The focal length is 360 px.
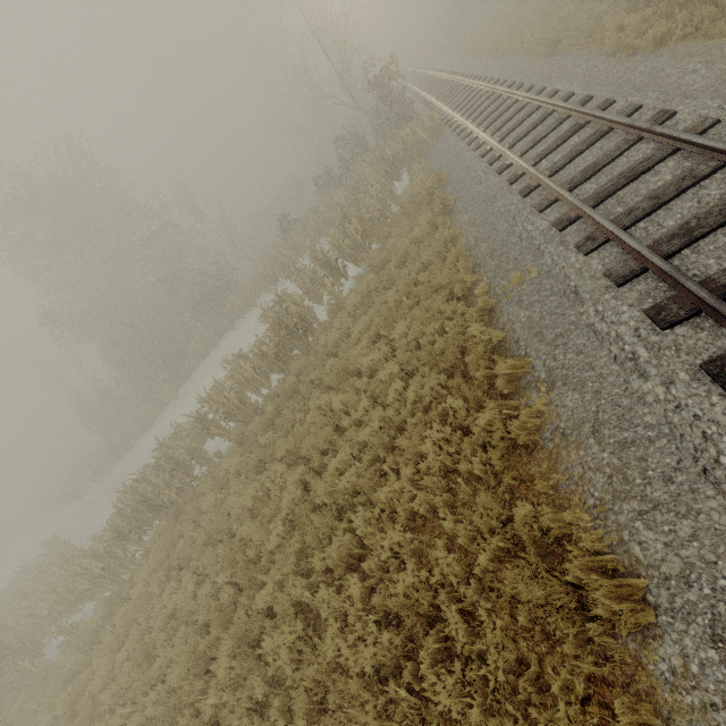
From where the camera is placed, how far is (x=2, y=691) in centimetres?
1462

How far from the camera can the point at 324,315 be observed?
15.5 metres

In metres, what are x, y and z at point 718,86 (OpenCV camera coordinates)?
(6.06, -4.71, 6.18)

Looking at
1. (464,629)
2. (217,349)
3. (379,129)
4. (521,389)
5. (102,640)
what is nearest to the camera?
(464,629)

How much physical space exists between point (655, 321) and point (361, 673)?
5812 mm

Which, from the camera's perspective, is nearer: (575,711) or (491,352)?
(575,711)

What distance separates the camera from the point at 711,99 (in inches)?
236

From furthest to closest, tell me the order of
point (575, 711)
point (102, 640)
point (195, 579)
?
point (102, 640) → point (195, 579) → point (575, 711)

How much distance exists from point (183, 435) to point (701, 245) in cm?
1677

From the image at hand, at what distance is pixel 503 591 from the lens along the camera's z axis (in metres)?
4.47

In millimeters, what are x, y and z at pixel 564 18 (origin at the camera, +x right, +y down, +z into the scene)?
(8229, -14071, 14836)

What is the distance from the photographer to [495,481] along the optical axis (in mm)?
5406

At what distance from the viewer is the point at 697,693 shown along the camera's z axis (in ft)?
9.04

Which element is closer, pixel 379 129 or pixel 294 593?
pixel 294 593

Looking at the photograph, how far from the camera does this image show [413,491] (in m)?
5.96

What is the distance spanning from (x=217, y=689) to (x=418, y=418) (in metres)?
6.22

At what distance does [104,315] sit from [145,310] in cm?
349

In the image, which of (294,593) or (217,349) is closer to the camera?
(294,593)

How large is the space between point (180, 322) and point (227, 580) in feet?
107

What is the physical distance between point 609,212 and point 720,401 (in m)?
3.89

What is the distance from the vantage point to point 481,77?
17.4m

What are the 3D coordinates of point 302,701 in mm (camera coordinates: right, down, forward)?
(-862, 4810, 5156)
